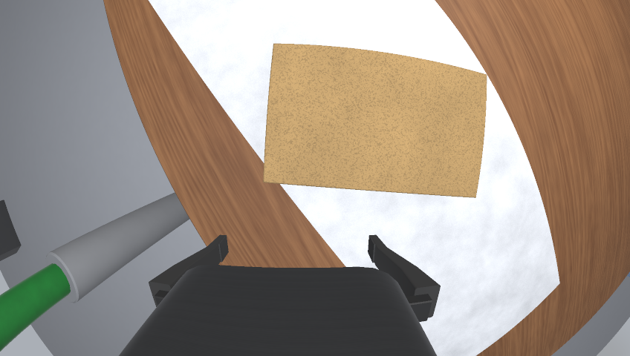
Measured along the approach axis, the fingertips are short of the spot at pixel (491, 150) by 71 mm.
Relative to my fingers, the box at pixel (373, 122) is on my right.
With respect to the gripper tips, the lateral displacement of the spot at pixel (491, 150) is 193 mm right.
